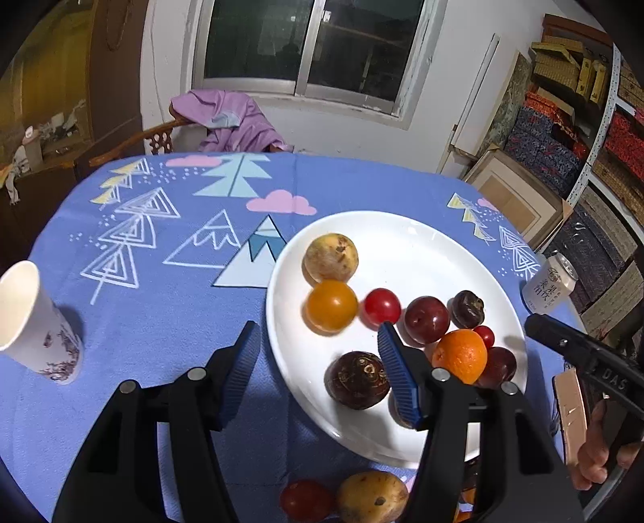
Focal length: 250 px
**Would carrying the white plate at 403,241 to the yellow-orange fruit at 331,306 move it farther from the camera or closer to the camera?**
Closer

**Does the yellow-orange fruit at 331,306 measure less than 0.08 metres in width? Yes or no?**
Yes

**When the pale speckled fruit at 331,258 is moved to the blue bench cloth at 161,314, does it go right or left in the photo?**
Left

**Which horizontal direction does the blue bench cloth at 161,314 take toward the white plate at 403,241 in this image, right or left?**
Right

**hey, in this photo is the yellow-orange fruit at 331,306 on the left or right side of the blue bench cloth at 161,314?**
Right

